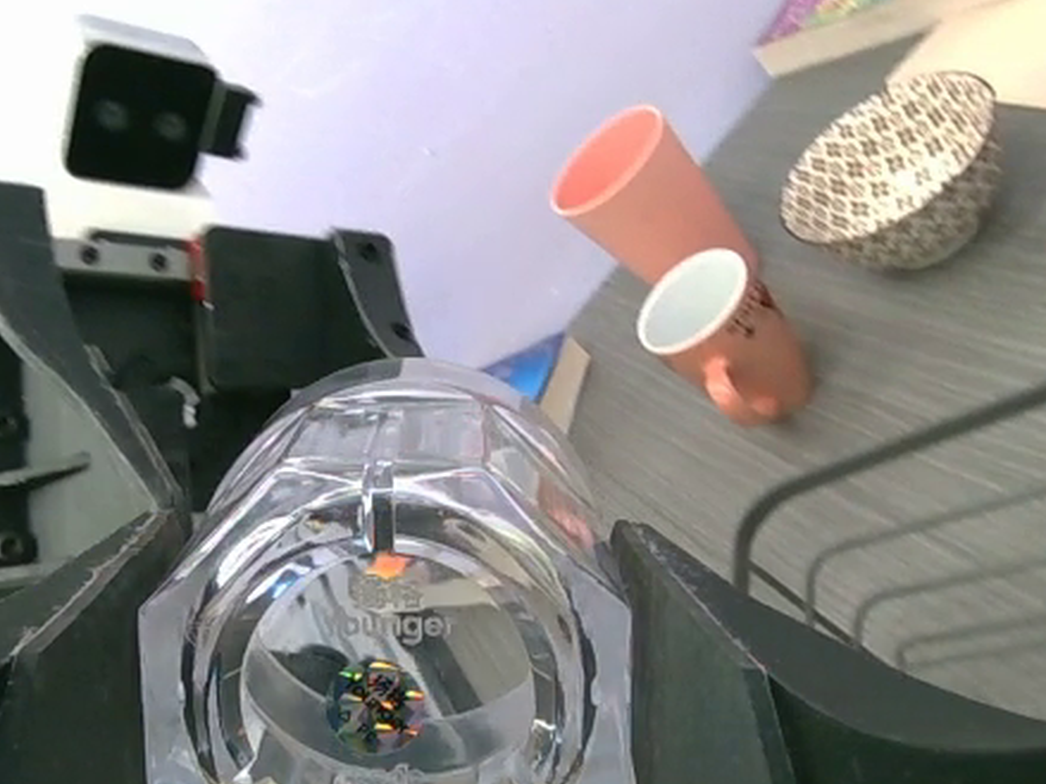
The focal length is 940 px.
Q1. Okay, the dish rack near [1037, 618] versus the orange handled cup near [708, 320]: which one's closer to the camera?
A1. The dish rack is nearer the lens.

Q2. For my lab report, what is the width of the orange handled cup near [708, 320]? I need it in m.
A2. The orange handled cup near [708, 320]: about 0.06 m.

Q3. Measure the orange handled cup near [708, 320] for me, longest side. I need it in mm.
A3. 103 mm.

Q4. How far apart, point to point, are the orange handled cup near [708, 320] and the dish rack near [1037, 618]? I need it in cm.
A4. About 22 cm, straight-line.

